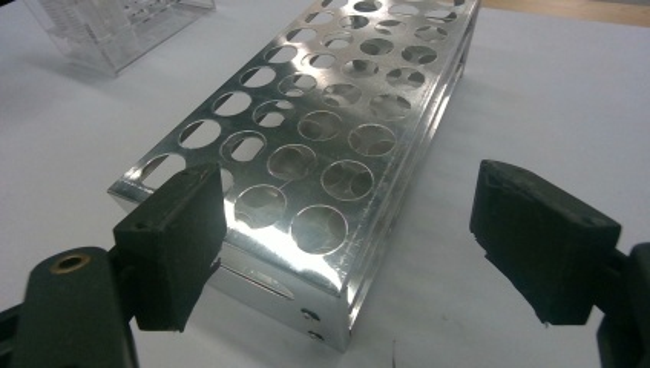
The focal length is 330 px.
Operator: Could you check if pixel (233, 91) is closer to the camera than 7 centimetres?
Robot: No.
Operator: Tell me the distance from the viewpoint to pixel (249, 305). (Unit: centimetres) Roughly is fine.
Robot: 17 centimetres.
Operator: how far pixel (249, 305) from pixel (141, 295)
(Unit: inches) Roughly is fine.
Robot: 4 inches.
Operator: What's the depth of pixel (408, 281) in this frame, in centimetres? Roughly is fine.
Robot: 17 centimetres.
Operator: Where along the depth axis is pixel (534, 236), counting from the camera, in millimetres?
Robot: 76 millimetres.
